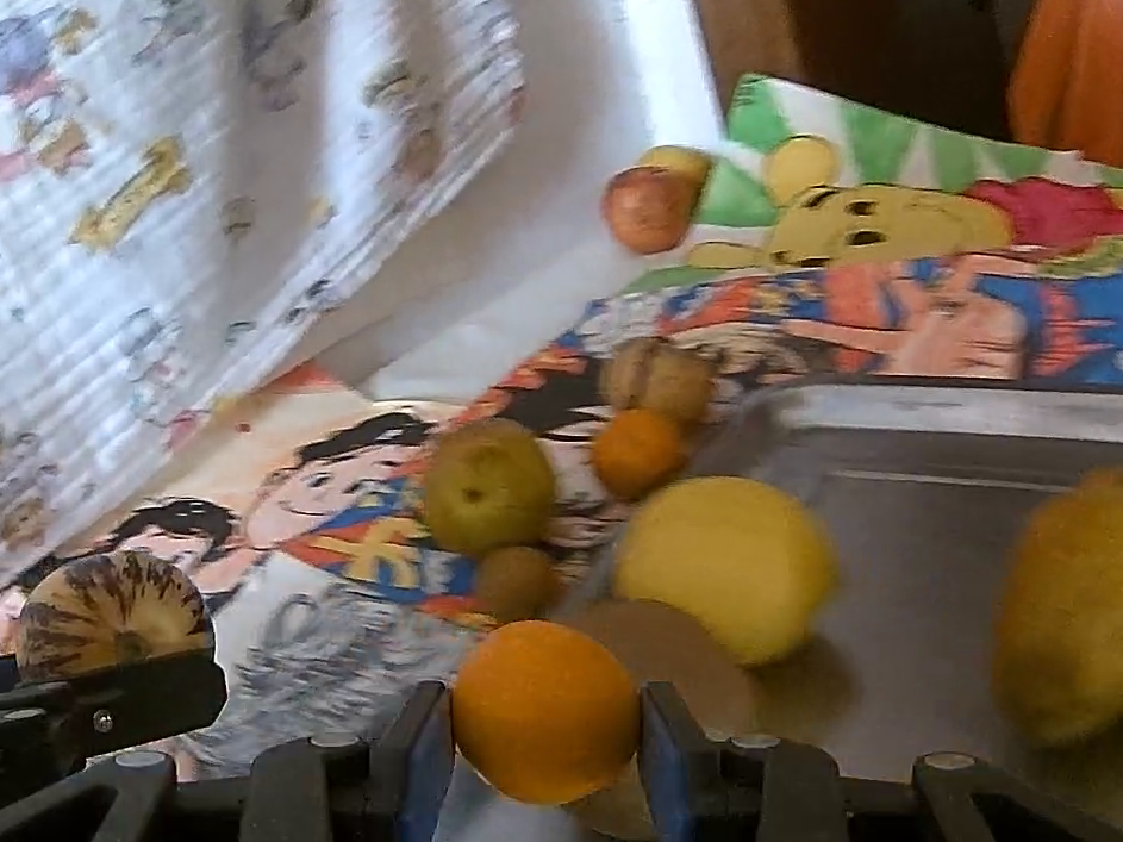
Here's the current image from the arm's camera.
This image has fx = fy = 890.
Prompt: Seen from the camera, does the metal tray at <922, 479> appear closer or farther than the orange at <544, 704>?
Response: Farther

Prompt: width of the orange at <544, 704> less than 0.05 m?
Response: Yep

Prompt: Horizontal centring check: should the cartoon-print cloth at <35, 38> move left or right, with the camera held still?
Response: Right

Prompt: The cartoon-print cloth at <35, 38> stays put; to reach it, must the orange at <544, 704> move farther from the camera or closer to it?
Response: Farther

Prompt: Camera stays still; the metal tray at <922, 479> moves. Right or left to be horizontally centred?
Response: Left

Prompt: If the cartoon-print cloth at <35, 38> stays put, which way does the orange at <544, 704> go to reach it, right or left?
Response: Left

Prompt: To reach the metal tray at <922, 479> in this image, which way should the orange at <544, 704> go vertically?
Response: Up

Prompt: The orange at <544, 704> stays where it is. Does the cartoon-print cloth at <35, 38> need to move up or down in the image to get there?
Response: Down

